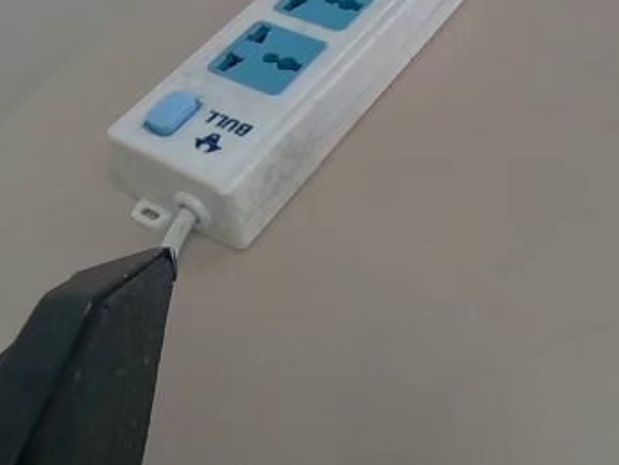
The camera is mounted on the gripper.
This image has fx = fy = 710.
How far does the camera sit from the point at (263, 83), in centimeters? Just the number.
24.9

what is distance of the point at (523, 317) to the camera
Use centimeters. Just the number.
22.0

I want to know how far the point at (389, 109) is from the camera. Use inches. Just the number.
11.2

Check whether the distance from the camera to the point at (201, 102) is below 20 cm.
No.

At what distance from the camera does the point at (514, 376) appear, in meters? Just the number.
0.208

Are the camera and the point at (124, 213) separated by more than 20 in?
No.

